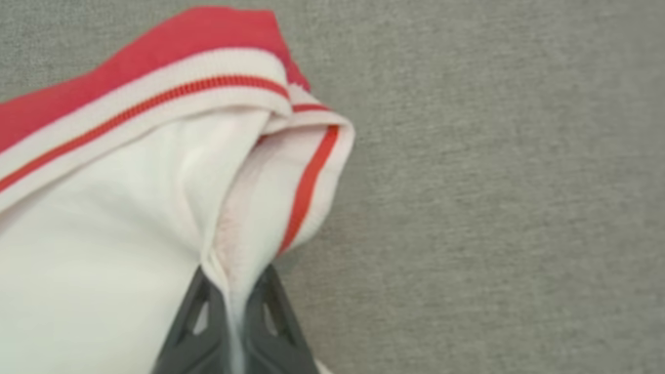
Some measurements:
### What is the true 3D distance from the point at column 492, row 256 to the point at column 636, row 285? Roughly is fine.
4 cm

### I need the actual distance from the point at column 65, row 41 to the point at column 553, row 330, not the on-screen one. Roughly is fine.
18 cm

### Given the point at column 657, row 99 and the point at column 492, row 256, return the one farther from the camera.
the point at column 657, row 99

